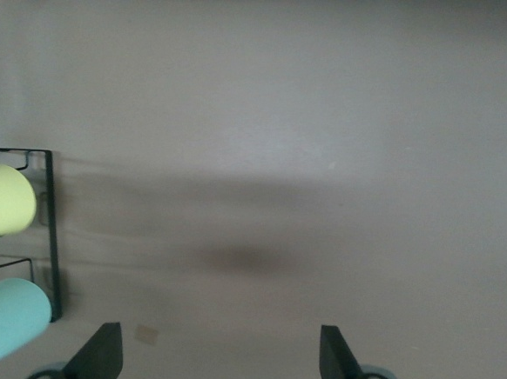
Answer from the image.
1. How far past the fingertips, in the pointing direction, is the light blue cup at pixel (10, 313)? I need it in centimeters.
15.8cm
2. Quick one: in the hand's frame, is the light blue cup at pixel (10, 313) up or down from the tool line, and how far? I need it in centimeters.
Down 6.0cm
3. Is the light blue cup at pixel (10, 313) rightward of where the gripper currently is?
No
